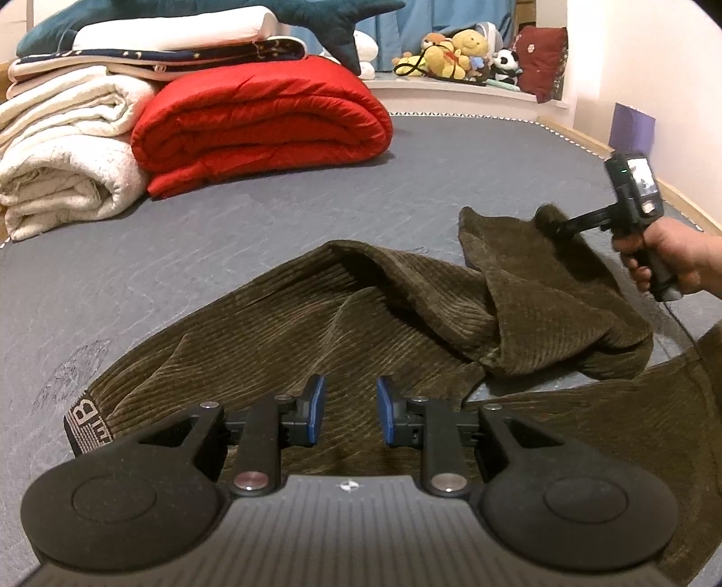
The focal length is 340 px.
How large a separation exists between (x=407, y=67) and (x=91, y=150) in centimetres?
135.7

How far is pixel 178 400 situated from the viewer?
26.2cm

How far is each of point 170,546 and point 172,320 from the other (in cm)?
39.1

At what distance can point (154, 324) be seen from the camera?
36.6cm

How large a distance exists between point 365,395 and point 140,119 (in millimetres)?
766

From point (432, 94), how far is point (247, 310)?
1.21 meters

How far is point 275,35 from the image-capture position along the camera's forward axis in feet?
2.07

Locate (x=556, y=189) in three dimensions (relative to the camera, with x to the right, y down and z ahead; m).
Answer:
(0.473, -0.262, 0.657)

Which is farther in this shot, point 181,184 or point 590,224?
point 181,184

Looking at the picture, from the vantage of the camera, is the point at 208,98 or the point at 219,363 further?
the point at 208,98

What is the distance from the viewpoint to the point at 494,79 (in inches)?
47.88

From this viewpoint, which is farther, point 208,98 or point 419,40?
point 419,40

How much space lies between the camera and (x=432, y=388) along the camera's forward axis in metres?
0.26

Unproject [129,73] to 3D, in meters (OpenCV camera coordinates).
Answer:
(-0.566, -0.562, 0.528)

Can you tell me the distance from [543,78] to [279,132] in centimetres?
123.0

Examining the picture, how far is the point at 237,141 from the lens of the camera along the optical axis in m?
0.65

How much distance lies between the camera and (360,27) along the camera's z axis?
134.9 centimetres

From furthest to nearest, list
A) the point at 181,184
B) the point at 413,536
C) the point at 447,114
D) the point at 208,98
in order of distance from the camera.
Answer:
the point at 447,114
the point at 181,184
the point at 208,98
the point at 413,536

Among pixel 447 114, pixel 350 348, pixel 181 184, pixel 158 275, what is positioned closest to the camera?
pixel 350 348

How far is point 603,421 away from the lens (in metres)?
0.23

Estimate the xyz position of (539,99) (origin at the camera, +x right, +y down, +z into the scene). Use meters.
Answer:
(0.812, -0.892, 1.116)

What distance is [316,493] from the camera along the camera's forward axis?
0.06 m

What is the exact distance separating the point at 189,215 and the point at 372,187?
38.1cm
